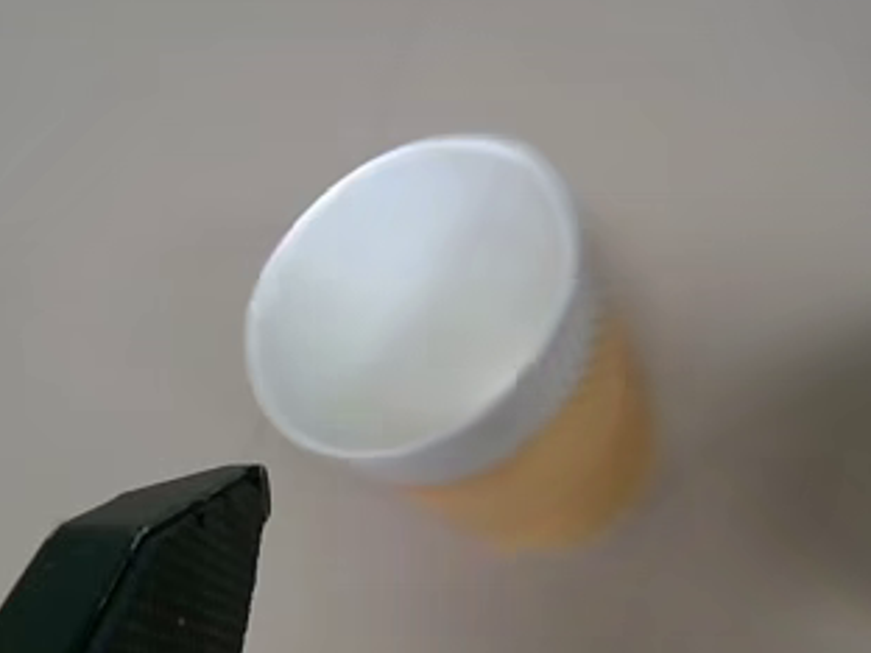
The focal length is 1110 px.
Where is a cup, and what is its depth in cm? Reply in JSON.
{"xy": [439, 344], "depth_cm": 23.4}
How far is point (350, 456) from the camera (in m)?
0.206
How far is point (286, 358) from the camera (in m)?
0.219
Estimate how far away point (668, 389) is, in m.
0.280
